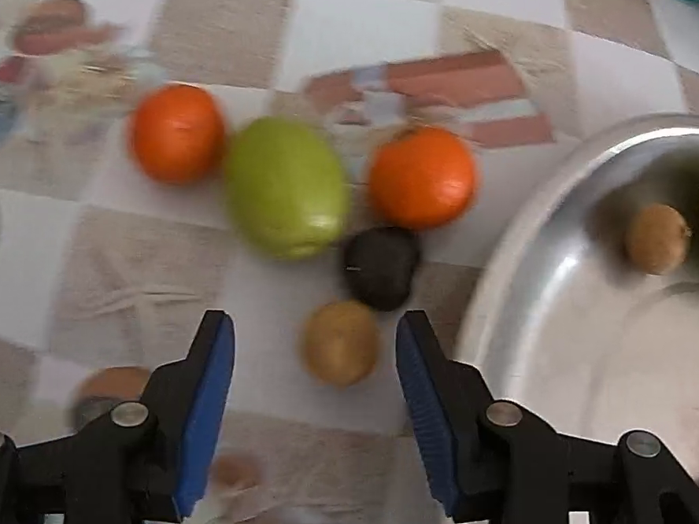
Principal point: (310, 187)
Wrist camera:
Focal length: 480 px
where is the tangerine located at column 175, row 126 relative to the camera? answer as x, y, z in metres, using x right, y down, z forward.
(-0.045, -0.025, 0.155)

